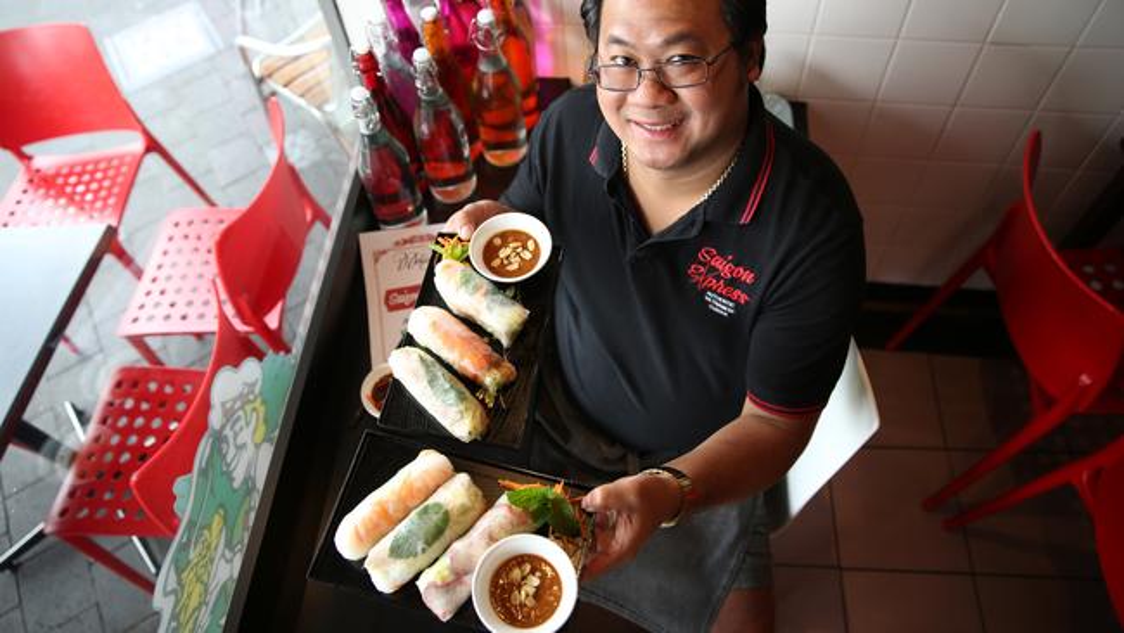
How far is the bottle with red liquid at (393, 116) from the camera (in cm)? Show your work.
Edge pixels: (352, 49), (425, 179)
Physical size ≈ 32.0 cm
Size in pixels = √((425 - 352)² + (179 - 49)²) = 149 px
Focal length ≈ 630 px
Distance = focal length × physical size / size in pixels = 630 × 32.0 / 149 = 135.3 cm
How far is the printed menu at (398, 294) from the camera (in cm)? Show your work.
Edge pixels: (369, 231), (382, 363)
Physical size ≈ 28.5 cm
Size in pixels = √((382 - 369)² + (363 - 231)²) = 133 px
Distance = focal length × physical size / size in pixels = 630 × 28.5 / 133 = 135.0 cm
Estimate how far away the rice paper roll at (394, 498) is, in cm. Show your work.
Edge pixels: (338, 552), (444, 454)
Physical size ≈ 21.2 cm
Size in pixels = √((444 - 338)² + (552 - 454)²) = 144 px
Distance = focal length × physical size / size in pixels = 630 × 21.2 / 144 = 92.8 cm
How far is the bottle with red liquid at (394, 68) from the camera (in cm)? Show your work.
Edge pixels: (372, 19), (412, 118)
Physical size ≈ 22.9 cm
Size in pixels = √((412 - 372)² + (118 - 19)²) = 107 px
Distance = focal length × physical size / size in pixels = 630 × 22.9 / 107 = 134.8 cm
